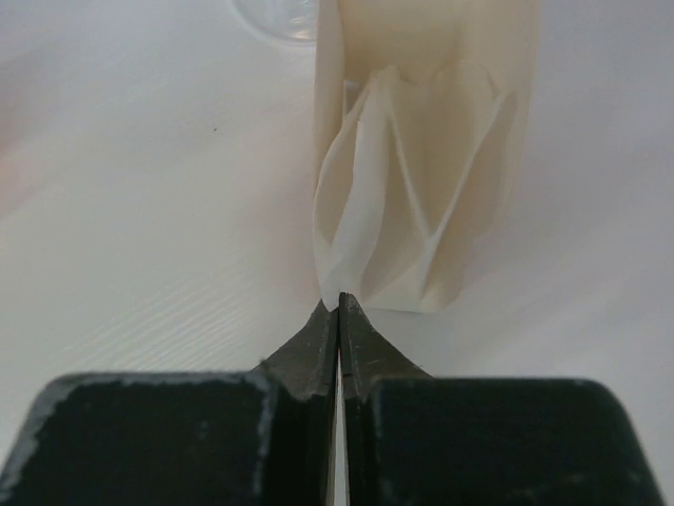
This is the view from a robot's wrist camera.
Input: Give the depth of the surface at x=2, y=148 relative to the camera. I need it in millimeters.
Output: 217
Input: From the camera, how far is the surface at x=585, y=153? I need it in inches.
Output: 9.2
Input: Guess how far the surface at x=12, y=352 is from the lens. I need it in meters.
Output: 0.206
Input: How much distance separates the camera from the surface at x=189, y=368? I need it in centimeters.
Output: 20.9
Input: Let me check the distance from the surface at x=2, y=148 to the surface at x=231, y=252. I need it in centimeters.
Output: 13.5
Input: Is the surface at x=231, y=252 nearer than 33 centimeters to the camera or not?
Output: yes
